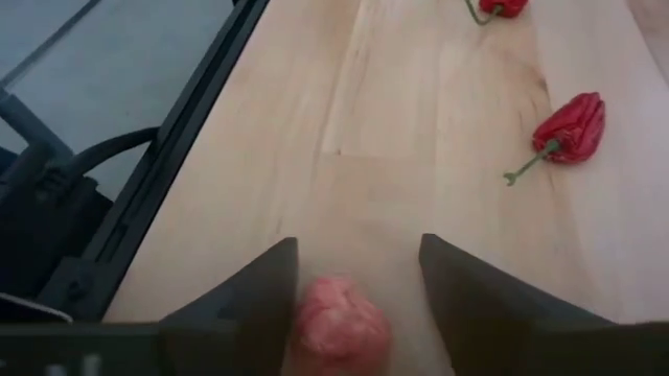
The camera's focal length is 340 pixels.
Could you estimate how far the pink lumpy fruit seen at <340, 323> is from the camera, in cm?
8.0 centimeters.

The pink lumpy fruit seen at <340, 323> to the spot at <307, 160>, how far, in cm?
5.0 centimeters.

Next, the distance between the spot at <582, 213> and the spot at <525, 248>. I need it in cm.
2.0 centimeters.

